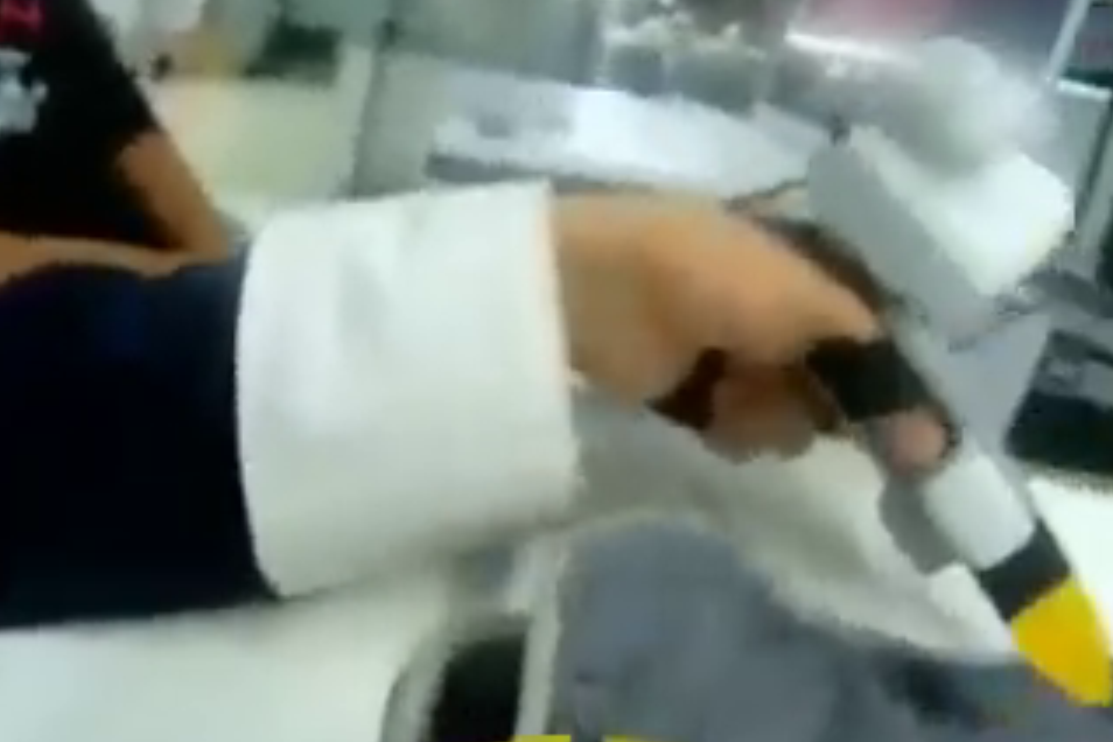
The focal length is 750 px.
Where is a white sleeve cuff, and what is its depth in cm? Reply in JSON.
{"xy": [400, 355], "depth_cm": 17.8}
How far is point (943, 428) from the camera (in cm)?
18.7
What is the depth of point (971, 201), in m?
0.187
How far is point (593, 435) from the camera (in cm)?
35.0
